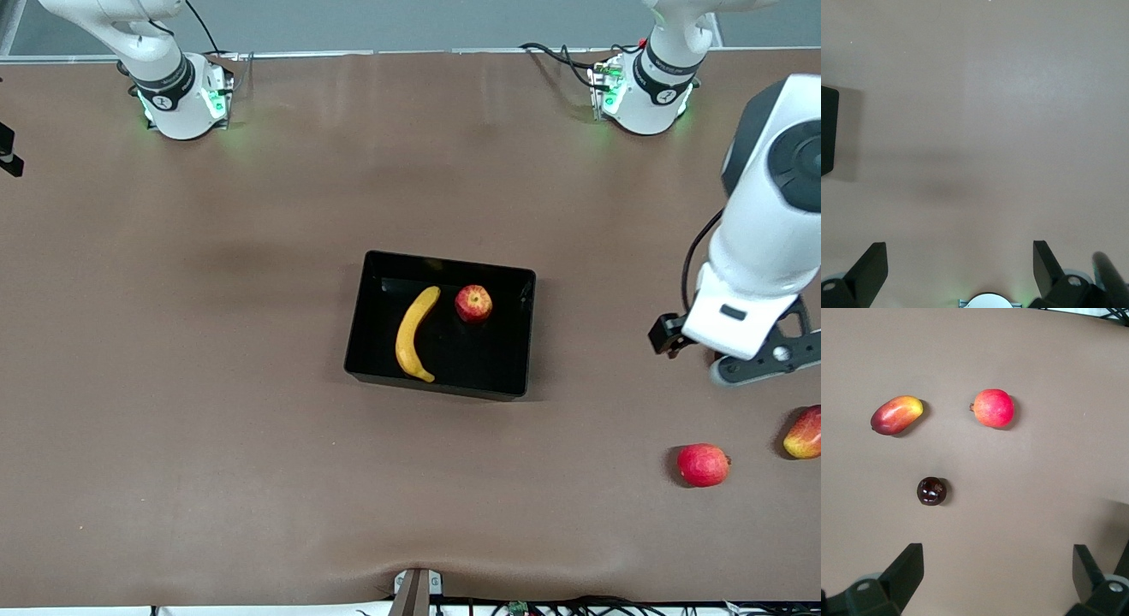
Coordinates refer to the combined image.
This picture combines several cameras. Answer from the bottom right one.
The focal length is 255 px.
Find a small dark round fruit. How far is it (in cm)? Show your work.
Position in the image: (932, 491)
Endpoints: (916, 491), (946, 491)
Size in pixels = 946 - 916 = 30 px
Actual size ~ 5.9 cm
Depth = focal length * actual size / size in pixels = 255 * 5.9 / 30 = 50.1 cm
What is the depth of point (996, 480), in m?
0.54
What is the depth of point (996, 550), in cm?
54.0
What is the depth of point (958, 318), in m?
0.55
